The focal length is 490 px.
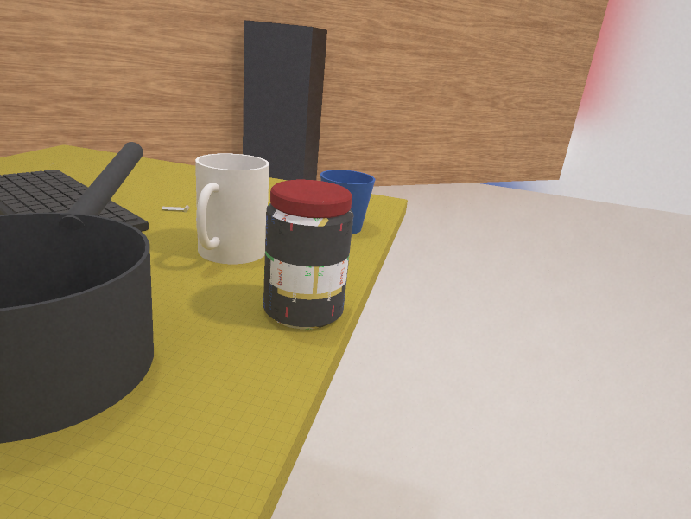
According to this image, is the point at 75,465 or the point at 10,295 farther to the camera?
the point at 10,295

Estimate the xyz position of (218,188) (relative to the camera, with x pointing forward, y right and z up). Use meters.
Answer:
(0.536, -0.140, 0.079)

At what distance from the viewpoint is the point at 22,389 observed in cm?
29.4

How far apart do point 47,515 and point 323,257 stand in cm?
25.8

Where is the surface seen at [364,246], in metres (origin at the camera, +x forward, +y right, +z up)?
(0.668, 0.026, 0.018)

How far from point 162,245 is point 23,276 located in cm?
19.6

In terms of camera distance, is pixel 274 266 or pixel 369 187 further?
pixel 369 187

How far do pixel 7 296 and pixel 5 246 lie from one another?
0.045 metres

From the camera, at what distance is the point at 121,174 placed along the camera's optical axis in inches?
19.58

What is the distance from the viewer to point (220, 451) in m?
0.315

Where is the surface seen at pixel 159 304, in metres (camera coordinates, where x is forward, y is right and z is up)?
(0.476, -0.183, -0.044)

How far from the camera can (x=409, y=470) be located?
4.672 feet

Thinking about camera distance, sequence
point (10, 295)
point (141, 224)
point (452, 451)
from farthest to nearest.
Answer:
point (452, 451) → point (141, 224) → point (10, 295)

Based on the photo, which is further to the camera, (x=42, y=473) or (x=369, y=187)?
(x=369, y=187)

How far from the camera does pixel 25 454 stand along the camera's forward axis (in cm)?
29.8

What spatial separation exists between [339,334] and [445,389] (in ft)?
4.734

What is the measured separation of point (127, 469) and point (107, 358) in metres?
0.074

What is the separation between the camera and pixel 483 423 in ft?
5.387

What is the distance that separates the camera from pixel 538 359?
2035mm

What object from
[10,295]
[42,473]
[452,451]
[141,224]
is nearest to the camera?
[42,473]

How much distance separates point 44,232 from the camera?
1.358 feet

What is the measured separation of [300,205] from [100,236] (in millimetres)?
175

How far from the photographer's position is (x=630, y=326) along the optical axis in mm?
2383
